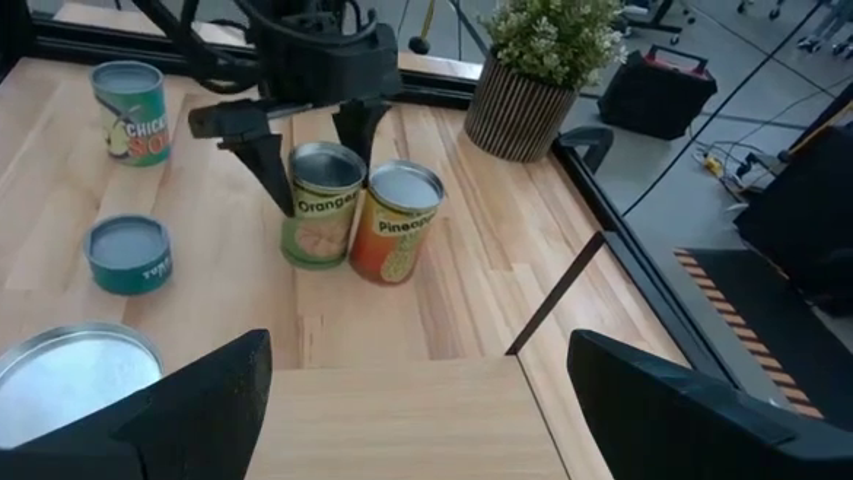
Please estimate how far the orange can at (394, 223) lies ahead of the gripper tips along its pointing axis. A rough figure will do.
=> 300 millimeters
Does the green-labelled can at (321, 206) sit on the left-hand side of the gripper in this picture? Yes or no?
=> yes
how far till the fingertips are even with the green-labelled can at (321, 206)
A rough figure will do.
=> 306 millimeters
